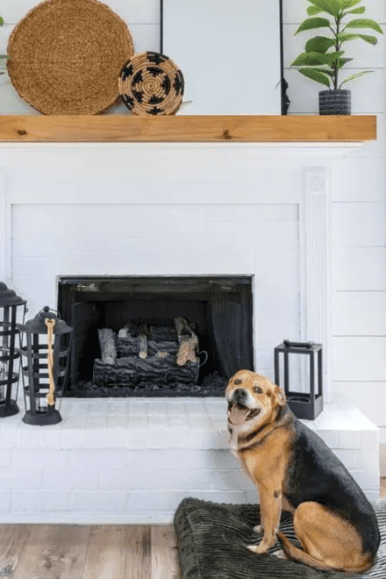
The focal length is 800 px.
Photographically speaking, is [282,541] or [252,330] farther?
[252,330]

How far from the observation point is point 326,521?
2573mm

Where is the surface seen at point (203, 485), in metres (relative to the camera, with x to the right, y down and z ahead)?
(0.04, 0.75, 3.12)

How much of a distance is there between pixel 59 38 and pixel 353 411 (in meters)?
1.99

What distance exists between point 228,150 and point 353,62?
2.41 ft

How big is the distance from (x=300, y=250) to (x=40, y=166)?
1.18m

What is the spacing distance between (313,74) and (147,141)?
0.76m

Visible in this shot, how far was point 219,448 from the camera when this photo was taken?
10.2ft

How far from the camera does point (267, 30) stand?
343cm

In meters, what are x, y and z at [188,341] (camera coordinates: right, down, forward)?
(-0.02, 0.23, 3.50)

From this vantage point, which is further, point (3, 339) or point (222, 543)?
point (3, 339)

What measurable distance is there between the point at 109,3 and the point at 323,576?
2.44 m

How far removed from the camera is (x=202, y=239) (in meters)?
3.47

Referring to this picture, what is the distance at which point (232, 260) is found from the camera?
348 centimetres

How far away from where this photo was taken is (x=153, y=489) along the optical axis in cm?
311

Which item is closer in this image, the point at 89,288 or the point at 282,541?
the point at 282,541

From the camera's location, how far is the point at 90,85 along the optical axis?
335 cm

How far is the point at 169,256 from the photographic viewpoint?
3.47m

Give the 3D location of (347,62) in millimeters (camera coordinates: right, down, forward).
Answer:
(682, -998, 3493)

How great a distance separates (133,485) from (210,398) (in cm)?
57

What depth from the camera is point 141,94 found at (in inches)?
124
